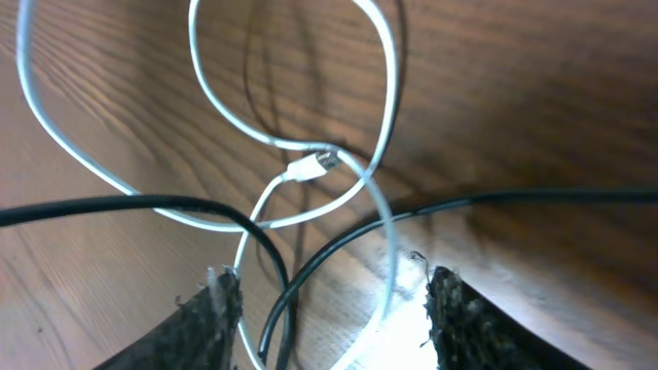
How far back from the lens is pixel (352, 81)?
~13.8 cm
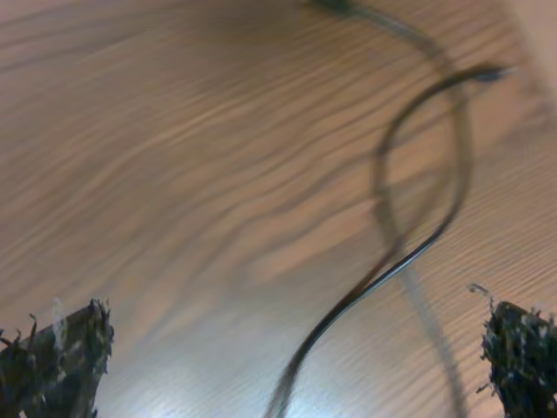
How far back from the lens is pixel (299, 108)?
~26.8 cm
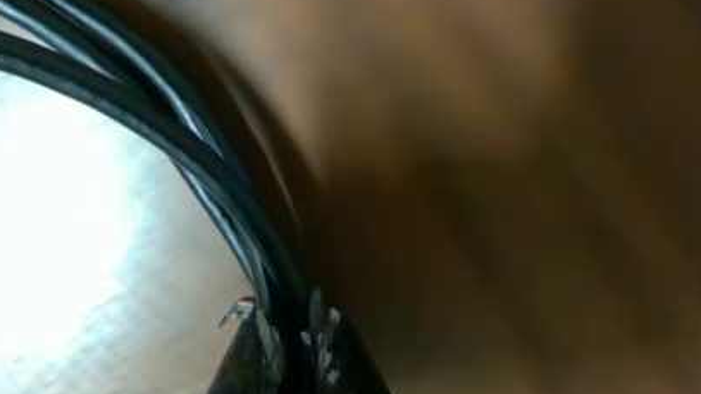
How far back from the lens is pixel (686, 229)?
~9.6 cm
